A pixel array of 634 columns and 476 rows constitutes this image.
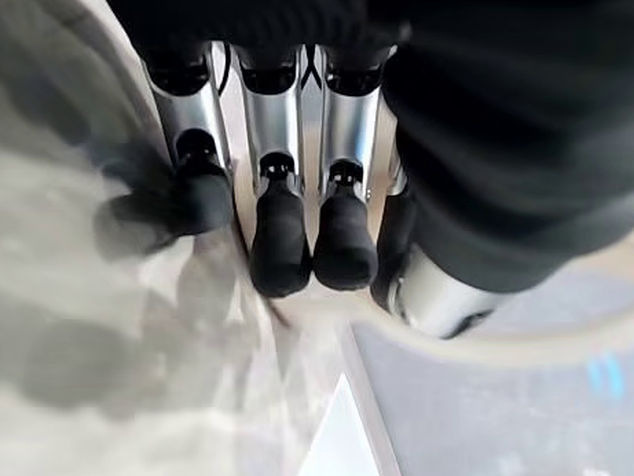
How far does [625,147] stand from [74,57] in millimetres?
101

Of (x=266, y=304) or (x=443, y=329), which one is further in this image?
(x=266, y=304)

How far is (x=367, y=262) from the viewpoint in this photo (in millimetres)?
113

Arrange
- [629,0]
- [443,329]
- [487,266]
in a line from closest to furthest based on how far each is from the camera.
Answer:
[629,0], [487,266], [443,329]

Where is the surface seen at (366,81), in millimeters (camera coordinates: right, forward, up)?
(13, 111, 41)

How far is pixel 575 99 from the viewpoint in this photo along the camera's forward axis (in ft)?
0.165

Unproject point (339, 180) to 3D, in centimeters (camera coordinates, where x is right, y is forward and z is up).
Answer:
(0.7, 13.3, 1.8)

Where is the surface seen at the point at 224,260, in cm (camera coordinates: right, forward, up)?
(-2.9, 13.6, -0.7)

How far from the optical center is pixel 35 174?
7.3 centimetres

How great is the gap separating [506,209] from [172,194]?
0.082 meters

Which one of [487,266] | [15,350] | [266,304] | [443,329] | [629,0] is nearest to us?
[629,0]

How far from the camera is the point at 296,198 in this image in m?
0.138

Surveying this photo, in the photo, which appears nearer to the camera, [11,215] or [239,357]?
[11,215]

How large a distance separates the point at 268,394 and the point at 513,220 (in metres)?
0.104

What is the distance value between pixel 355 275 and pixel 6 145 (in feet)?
0.254

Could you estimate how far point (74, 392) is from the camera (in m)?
0.070

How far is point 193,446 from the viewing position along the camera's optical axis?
0.316ft

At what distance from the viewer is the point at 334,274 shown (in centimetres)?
11.3

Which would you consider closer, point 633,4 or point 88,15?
point 633,4

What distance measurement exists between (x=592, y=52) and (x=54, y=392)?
0.084 m

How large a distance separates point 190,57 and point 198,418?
0.084 metres

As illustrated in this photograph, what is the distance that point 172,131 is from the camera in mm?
113

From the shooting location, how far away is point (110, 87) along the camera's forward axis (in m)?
0.101
